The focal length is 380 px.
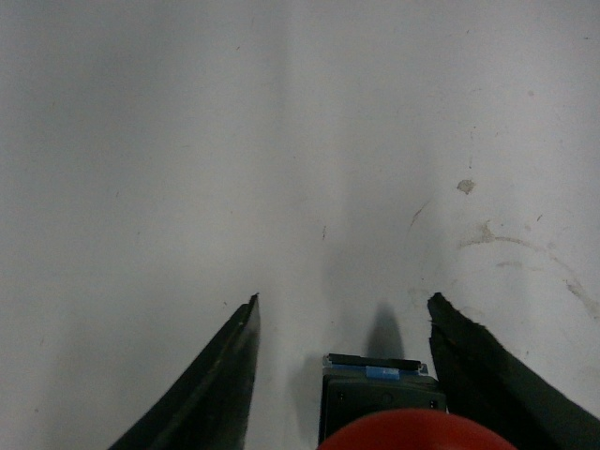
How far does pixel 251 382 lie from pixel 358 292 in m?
0.045

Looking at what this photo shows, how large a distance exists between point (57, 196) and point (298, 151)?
8.5 centimetres

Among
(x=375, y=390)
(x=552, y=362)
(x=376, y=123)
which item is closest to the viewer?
(x=375, y=390)

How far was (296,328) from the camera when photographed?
116 millimetres

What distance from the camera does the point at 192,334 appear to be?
118 mm

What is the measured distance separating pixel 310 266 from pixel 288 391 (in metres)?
0.038

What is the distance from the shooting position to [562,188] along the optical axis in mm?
123

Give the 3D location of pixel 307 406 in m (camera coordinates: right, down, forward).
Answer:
(0.000, 0.051, 0.111)

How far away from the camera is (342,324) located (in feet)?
0.381

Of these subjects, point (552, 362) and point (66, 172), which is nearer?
point (552, 362)

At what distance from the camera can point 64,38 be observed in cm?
14.4

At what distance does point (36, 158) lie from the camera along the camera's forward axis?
0.134 m

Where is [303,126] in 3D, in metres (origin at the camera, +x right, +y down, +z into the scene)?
(-0.001, -0.037, 0.131)

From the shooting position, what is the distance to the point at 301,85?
135 millimetres

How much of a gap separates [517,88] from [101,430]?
17.4 cm

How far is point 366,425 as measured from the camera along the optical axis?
0.066 metres

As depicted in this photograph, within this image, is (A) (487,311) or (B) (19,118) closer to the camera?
(A) (487,311)
